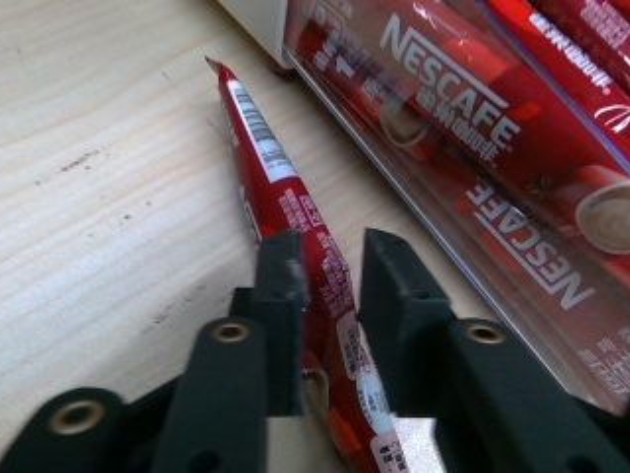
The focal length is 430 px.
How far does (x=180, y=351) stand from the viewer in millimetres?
115

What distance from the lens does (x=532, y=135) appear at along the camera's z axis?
0.088 metres

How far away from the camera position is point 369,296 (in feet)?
0.297

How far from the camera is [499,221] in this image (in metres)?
0.110

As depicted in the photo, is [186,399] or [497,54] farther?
[497,54]

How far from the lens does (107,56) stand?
15.2cm

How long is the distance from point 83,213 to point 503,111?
0.117 meters

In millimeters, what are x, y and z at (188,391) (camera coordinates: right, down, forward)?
(-17, 21, 56)

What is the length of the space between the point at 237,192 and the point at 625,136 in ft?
0.335

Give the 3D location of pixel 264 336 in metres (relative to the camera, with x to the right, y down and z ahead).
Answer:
(-0.008, 0.016, 0.068)

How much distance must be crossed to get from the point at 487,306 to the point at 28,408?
132 millimetres

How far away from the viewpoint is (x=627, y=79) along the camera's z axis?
0.338 feet

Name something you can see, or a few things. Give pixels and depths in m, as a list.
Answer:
- red coffee stick sachet [290,211]: 0.103 m
- wooden table [24,198]: 0.125 m

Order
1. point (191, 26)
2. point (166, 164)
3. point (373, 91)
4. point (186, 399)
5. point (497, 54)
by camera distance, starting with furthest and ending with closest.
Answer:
1. point (191, 26)
2. point (166, 164)
3. point (373, 91)
4. point (497, 54)
5. point (186, 399)

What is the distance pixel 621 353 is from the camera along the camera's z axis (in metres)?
0.107

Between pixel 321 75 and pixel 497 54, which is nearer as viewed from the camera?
pixel 497 54

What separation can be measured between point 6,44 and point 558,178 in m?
0.179

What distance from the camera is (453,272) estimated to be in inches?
5.50
